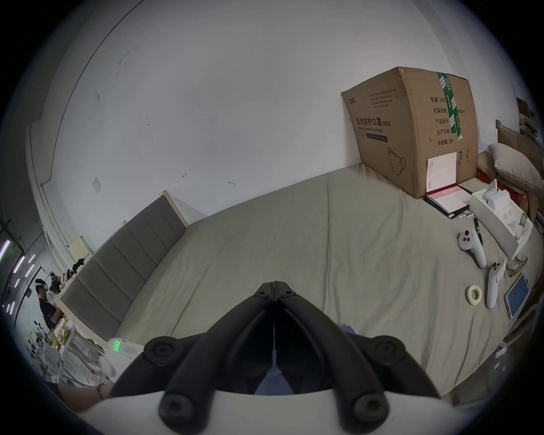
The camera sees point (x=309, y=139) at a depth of 948 mm.
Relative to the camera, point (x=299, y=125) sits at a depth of 907 mm.
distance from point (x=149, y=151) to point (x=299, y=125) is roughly 1195 mm
